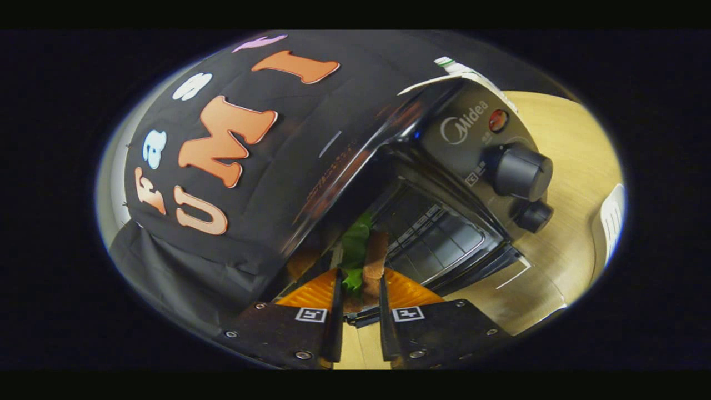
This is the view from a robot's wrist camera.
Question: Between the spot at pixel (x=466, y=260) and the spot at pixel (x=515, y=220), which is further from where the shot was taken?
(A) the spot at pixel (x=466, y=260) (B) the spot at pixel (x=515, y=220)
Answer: A

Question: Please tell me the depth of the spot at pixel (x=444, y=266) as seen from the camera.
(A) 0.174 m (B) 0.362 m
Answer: A

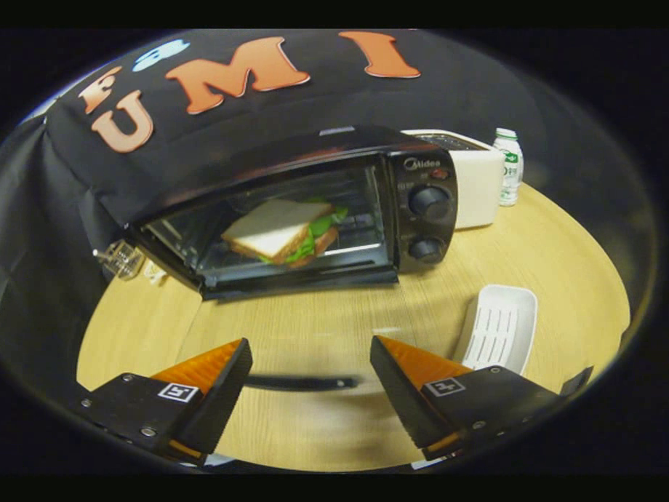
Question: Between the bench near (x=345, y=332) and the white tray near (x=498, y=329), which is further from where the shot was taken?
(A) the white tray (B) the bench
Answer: B

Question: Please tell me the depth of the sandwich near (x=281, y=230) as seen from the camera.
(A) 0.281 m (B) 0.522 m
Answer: A

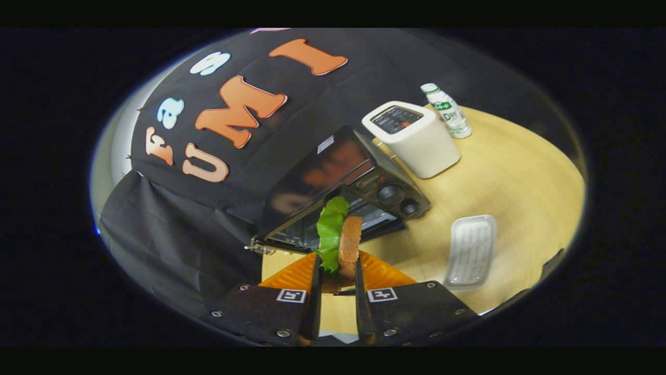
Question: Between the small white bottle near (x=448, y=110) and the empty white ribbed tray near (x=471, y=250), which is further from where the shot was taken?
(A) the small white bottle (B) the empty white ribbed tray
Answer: A

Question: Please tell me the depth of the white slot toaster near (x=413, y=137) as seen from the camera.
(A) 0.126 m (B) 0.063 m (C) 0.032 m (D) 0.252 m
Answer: D

